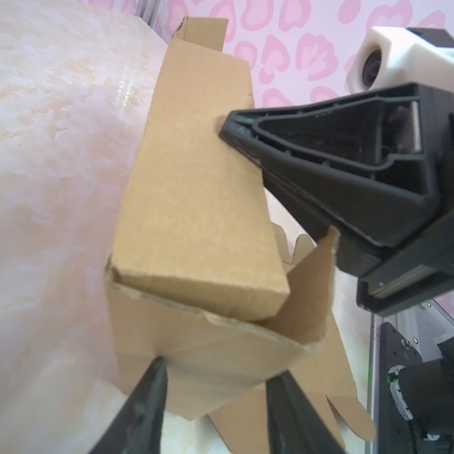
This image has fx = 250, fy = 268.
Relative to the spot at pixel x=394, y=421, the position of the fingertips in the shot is higher.
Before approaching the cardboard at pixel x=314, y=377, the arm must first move 0.103 m to the right and 0.157 m down.
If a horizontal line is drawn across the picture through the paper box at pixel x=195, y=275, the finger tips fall below it.
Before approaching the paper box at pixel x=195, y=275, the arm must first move 0.005 m to the left and 0.046 m up.
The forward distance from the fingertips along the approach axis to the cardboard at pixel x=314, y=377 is 0.105 m.
